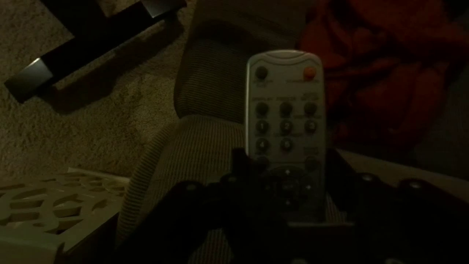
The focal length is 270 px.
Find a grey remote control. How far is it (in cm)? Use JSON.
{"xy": [285, 102], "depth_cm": 15.7}
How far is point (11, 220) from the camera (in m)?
0.341
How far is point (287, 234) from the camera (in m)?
0.081
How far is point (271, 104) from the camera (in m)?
0.157
